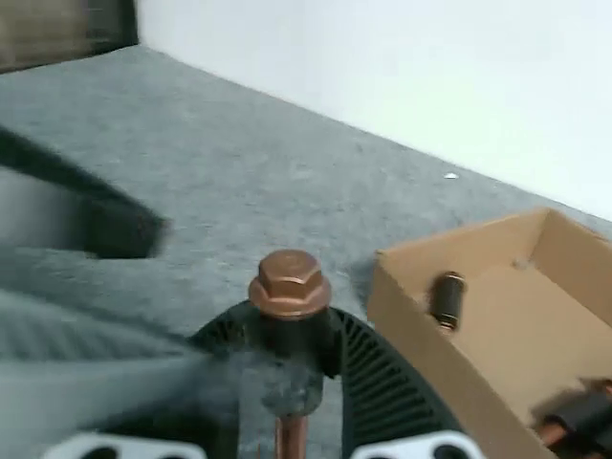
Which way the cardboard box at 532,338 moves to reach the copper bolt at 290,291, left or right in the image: left.
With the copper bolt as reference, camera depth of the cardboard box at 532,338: farther.
